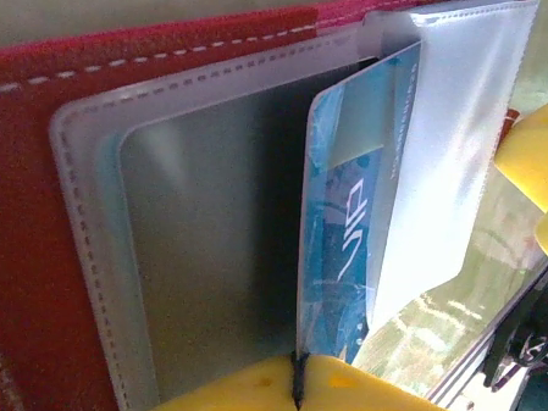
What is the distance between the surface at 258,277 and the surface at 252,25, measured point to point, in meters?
about 0.048 meters
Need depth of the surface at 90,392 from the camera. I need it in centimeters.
about 7.7 centimeters
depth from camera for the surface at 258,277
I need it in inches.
about 3.8 inches
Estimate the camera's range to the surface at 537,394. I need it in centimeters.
about 75.8 centimeters
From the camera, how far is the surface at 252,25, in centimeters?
about 7.1 centimeters
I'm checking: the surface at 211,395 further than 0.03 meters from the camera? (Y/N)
Y
